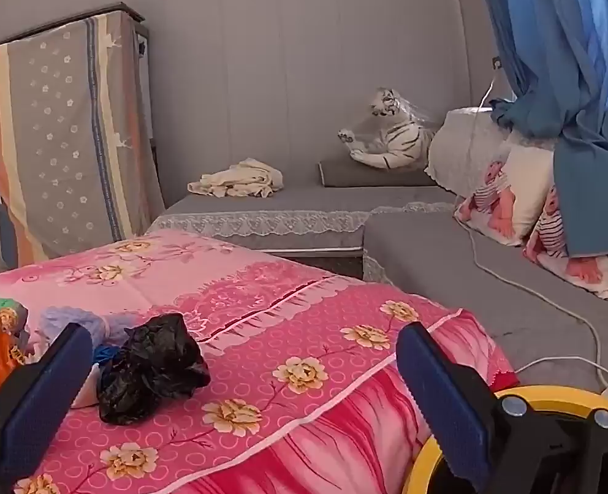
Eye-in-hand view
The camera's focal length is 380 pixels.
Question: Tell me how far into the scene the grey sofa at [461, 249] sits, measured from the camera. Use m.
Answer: 1.09

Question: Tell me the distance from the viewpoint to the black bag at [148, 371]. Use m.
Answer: 0.27

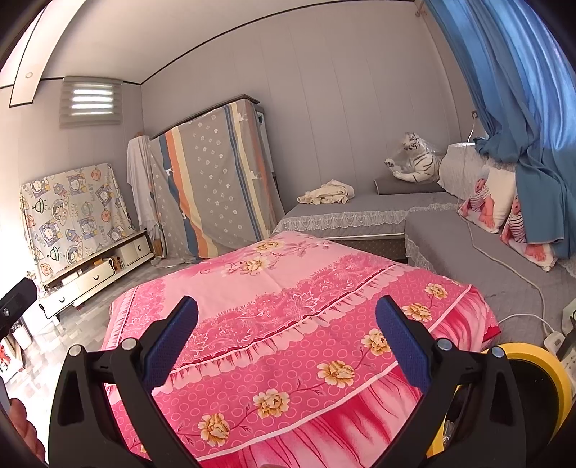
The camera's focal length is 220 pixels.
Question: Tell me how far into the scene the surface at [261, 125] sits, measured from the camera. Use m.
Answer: 2.16

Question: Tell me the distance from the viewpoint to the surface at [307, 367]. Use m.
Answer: 0.26

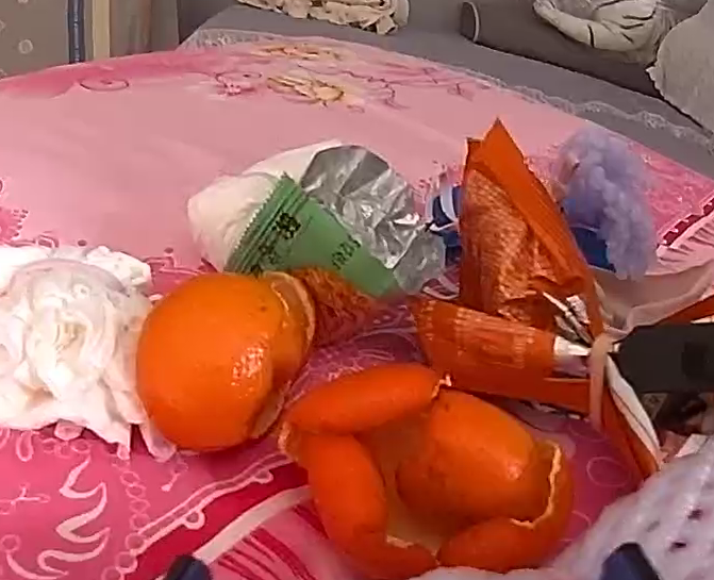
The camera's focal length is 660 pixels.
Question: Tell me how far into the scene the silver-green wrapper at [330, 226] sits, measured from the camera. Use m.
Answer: 0.18

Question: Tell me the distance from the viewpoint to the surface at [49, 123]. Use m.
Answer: 0.39

